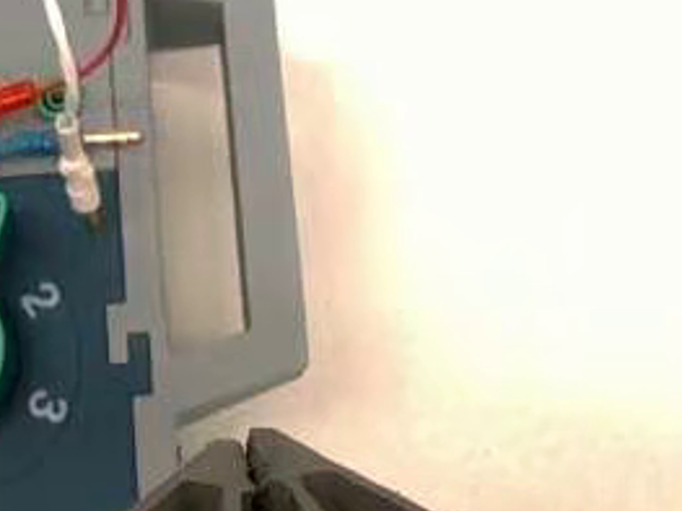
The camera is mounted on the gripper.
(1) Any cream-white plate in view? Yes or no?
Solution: no
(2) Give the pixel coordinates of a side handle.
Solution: x=247, y=164
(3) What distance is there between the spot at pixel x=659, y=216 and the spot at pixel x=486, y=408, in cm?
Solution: 9.2
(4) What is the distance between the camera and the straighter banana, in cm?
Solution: straighter banana not found
